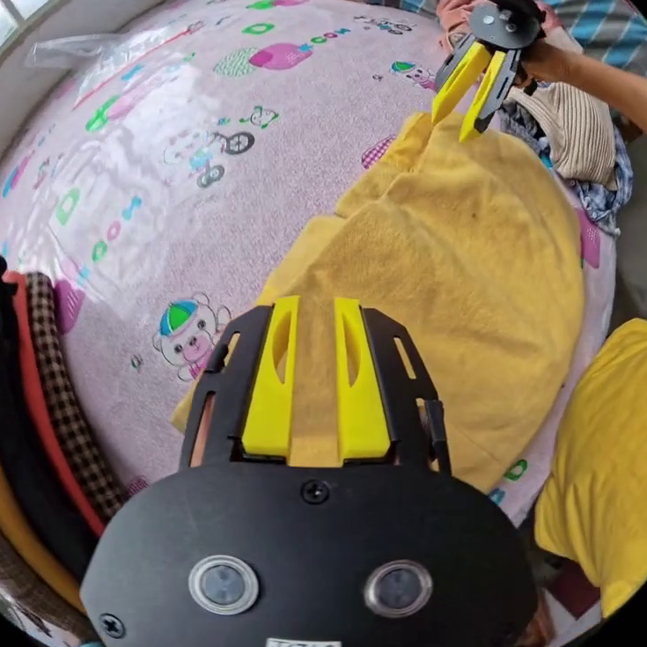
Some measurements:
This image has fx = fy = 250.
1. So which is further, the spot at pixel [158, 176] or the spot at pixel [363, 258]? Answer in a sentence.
The spot at pixel [158, 176] is the farther one.
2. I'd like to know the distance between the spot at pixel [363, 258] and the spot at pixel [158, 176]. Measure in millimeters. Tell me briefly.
roughly 459 millimetres
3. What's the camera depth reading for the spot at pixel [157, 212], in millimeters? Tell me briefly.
Looks like 377 millimetres.
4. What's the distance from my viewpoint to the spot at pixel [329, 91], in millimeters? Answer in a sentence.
It's about 402 millimetres away.
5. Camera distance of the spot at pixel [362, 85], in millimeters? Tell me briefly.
Looks like 406 millimetres.
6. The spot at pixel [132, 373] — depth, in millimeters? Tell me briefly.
Somewhere near 357 millimetres.
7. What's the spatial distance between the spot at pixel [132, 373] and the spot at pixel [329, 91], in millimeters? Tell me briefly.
Somewhere around 711 millimetres.
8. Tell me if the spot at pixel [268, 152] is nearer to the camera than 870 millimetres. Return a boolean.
True
